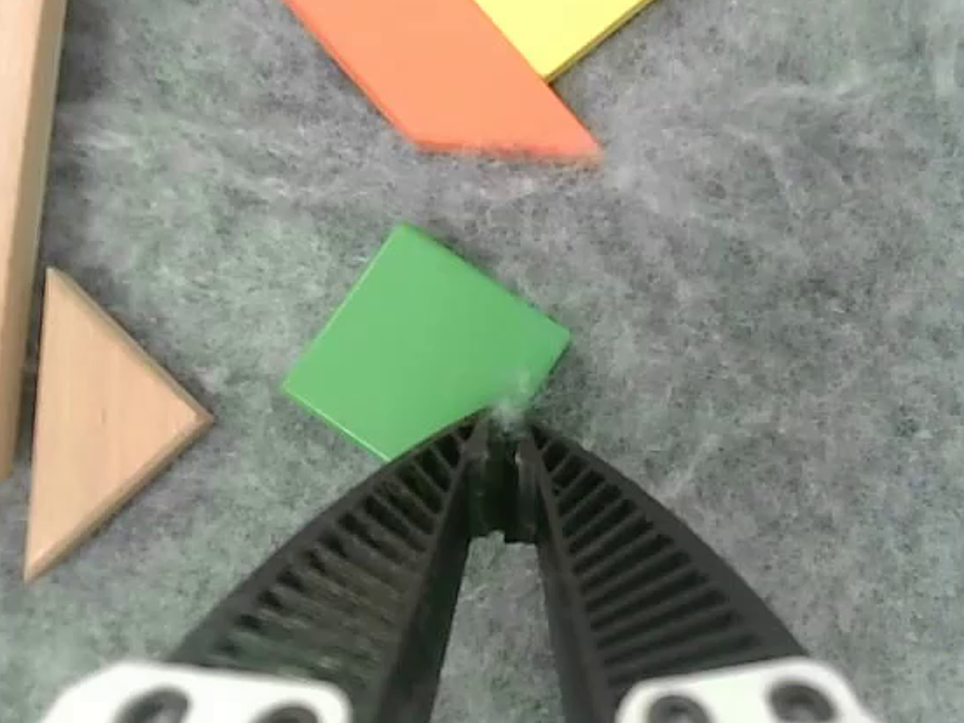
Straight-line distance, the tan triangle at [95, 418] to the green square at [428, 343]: 5.4 centimetres.
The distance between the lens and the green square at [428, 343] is 13.2 centimetres.
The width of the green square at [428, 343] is 3.0 centimetres.
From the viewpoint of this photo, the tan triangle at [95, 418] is 12.7 centimetres away.
